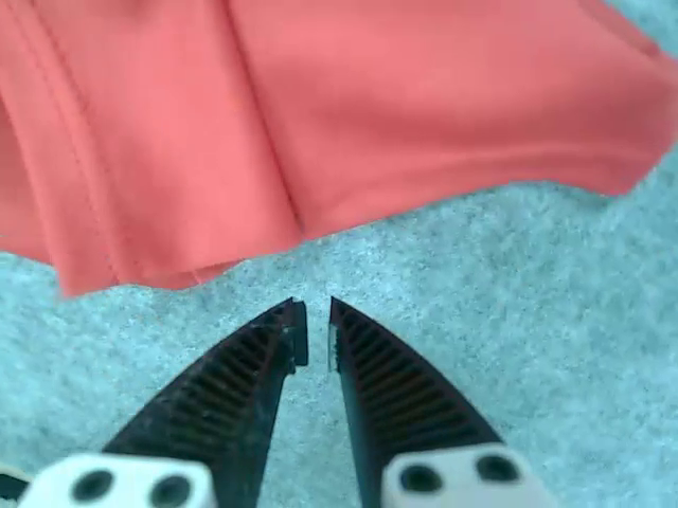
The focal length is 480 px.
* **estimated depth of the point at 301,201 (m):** 0.158
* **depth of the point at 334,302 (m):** 0.136
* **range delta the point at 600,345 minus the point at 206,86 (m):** 0.049
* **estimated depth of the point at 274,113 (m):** 0.147
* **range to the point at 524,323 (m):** 0.183
